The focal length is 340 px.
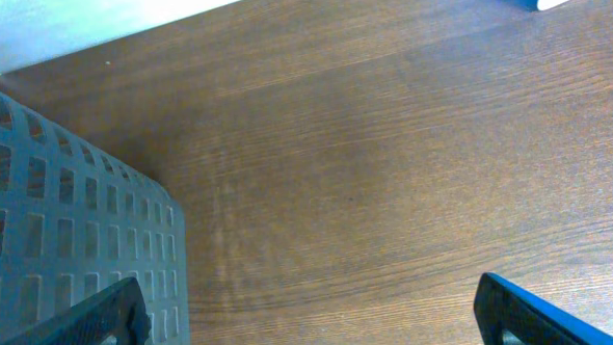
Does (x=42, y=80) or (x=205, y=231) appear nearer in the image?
(x=205, y=231)

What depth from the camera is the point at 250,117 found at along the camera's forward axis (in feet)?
1.416

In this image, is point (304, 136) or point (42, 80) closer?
point (304, 136)

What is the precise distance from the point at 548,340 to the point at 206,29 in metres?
0.518

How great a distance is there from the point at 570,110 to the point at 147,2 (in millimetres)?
546

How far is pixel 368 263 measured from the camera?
1.168 ft

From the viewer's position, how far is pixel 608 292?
30.4 centimetres

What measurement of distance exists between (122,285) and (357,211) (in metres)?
0.305

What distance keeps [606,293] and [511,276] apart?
80 mm

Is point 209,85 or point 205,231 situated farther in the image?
point 209,85

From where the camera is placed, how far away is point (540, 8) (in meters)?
0.382

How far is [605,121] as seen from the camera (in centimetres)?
34.1

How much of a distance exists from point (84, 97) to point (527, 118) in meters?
0.587

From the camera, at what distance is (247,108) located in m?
0.436

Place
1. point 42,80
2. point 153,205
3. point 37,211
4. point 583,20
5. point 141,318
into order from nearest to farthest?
point 141,318 < point 37,211 < point 153,205 < point 583,20 < point 42,80

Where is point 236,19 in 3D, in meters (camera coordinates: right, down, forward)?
(-0.099, -0.216, 0.478)

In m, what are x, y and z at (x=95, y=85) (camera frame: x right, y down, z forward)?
(-0.314, -0.129, 0.503)

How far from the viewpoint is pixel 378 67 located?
0.412 m

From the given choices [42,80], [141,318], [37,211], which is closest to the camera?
[141,318]

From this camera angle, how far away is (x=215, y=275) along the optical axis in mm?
388

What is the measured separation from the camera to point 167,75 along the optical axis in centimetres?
47.8

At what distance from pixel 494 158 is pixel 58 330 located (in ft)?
1.264

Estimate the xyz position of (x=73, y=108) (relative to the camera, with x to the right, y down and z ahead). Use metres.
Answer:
(-0.345, -0.094, 0.500)
